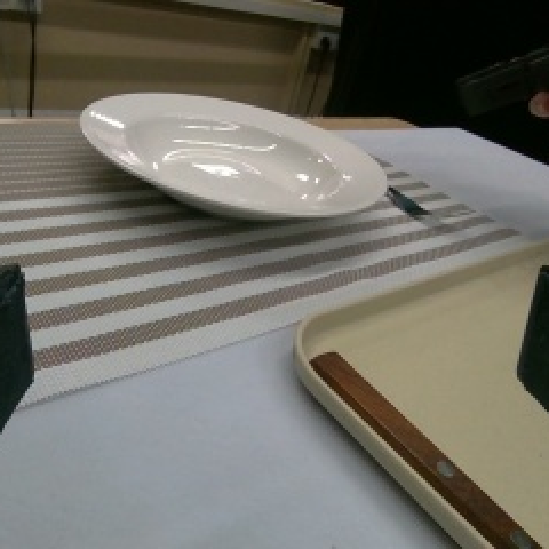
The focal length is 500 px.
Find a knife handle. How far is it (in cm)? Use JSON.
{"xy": [410, 447], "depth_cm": 17.2}
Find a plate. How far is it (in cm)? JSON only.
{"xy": [234, 156], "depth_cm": 39.9}
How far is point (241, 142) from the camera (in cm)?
41.3
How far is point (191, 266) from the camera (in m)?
0.27
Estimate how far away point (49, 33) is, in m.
1.36
